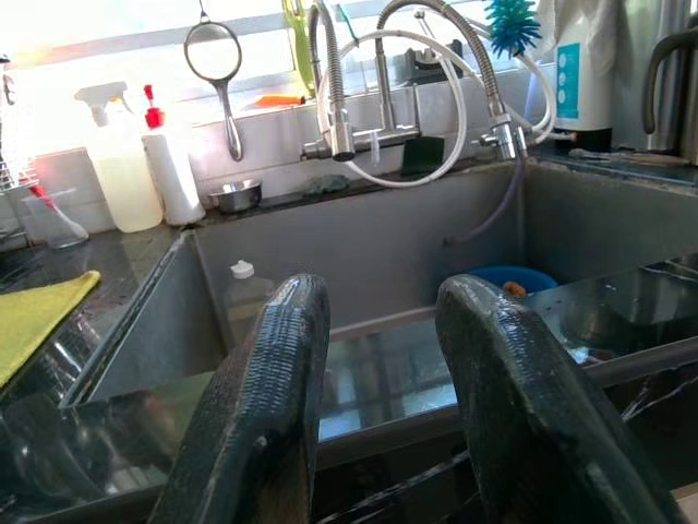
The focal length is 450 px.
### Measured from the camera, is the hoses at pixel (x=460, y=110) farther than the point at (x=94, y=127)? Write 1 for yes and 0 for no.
1

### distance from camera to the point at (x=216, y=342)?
~59.1 centimeters

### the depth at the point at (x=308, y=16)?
~58.4 centimeters

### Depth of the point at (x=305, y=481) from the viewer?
~6.6 centimeters

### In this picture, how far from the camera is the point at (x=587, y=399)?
~5.9 centimeters

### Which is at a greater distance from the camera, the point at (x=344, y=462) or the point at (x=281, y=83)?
The point at (x=281, y=83)

